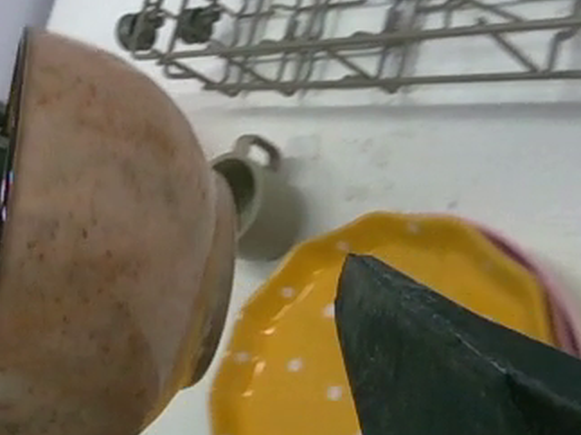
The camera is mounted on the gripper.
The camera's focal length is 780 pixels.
So how far away from us is the spot at (110, 383) in this picture? Give it in m. Leave out the unit.
0.174
Tell me the distance from the viewpoint to the spot at (414, 216). Give it in m. Leave out the unit.
0.418
How far does the spot at (80, 372) lie from the point of view of this shot? Give it in m. Leave out the unit.
0.168
What's the depth of the spot at (491, 115) in this frame? Give it in m. Leave out the unit.
0.470
